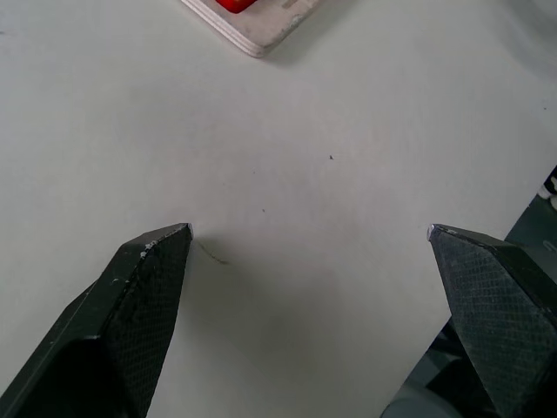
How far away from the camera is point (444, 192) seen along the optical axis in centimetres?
16.7

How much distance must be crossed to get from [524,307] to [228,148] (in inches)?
3.96

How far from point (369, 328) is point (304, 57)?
0.403 feet

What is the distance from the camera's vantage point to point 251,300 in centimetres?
11.2

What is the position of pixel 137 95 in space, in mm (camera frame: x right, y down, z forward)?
(-51, -41, 122)

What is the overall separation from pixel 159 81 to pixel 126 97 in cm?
1.4

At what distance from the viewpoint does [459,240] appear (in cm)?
8.6

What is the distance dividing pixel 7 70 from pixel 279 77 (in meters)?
0.098

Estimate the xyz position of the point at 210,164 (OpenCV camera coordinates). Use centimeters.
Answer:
(-2.4, -1.7, 12.3)

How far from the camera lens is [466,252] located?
0.082 m

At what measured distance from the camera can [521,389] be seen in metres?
0.064

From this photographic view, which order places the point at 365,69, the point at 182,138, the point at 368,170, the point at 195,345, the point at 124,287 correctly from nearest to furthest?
the point at 124,287 < the point at 195,345 < the point at 182,138 < the point at 368,170 < the point at 365,69

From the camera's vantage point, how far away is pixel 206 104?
0.131 m

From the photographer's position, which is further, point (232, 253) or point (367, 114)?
point (367, 114)

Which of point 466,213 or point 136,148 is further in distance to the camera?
point 466,213

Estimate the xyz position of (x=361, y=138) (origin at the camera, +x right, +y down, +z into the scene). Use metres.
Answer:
(0.038, -0.034, 0.158)

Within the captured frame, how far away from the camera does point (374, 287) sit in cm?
13.1

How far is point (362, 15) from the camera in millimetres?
191

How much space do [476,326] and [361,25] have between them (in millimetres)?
170

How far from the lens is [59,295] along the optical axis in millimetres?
97

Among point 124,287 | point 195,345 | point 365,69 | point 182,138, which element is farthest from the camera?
point 365,69

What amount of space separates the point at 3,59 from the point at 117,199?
0.199 feet

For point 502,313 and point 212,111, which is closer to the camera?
point 502,313
